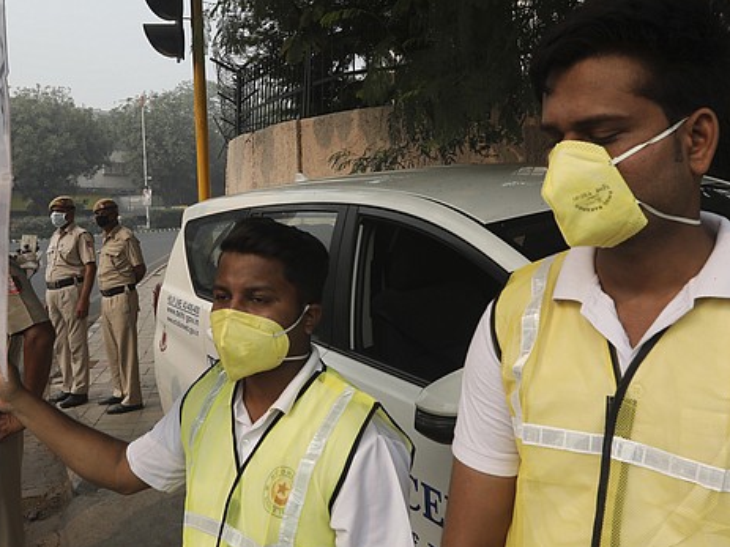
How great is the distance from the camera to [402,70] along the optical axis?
4988mm

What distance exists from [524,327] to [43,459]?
207 inches

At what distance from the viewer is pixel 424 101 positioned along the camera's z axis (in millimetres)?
4524

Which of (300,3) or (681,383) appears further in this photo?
(300,3)

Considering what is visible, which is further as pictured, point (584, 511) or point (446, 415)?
point (446, 415)

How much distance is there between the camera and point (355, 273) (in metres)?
3.00

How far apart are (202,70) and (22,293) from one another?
465cm

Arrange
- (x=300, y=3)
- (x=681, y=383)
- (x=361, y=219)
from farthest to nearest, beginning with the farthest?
1. (x=300, y=3)
2. (x=361, y=219)
3. (x=681, y=383)

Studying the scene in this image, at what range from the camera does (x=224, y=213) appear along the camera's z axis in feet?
13.1

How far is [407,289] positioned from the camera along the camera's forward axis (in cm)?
310

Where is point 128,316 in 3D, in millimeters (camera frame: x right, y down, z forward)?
(-2096, 376, 7430)

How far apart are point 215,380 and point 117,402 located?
6112 mm

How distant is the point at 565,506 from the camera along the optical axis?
1143 millimetres

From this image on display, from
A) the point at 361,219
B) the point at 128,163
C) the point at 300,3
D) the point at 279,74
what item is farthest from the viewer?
the point at 128,163

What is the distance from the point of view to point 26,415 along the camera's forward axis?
1.95 m

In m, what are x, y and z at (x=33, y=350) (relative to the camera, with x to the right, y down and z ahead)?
(-1.22, 0.28, 3.08)

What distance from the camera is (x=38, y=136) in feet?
199

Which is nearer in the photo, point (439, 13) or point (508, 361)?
point (508, 361)

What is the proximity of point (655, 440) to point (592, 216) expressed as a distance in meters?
0.30

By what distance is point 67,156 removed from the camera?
62.7 m

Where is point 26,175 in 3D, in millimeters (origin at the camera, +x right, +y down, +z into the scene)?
(-24540, -7078, 60396)

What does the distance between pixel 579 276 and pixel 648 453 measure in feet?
0.90

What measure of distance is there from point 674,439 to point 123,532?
395 cm
